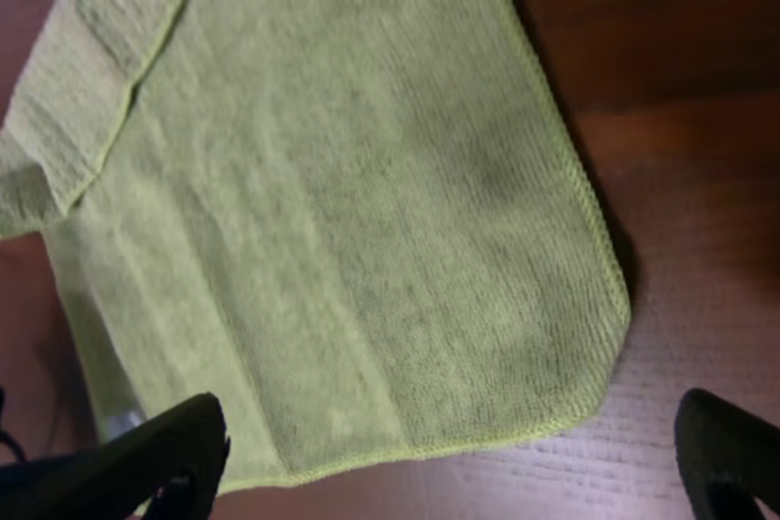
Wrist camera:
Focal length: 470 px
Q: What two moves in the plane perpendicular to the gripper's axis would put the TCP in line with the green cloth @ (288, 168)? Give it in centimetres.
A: 6.0 centimetres to the left; 2.7 centimetres up.
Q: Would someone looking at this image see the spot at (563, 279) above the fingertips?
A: Yes.
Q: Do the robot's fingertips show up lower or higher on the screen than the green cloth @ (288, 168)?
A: Lower.
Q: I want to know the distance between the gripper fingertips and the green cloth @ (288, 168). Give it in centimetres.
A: 12.6 centimetres.
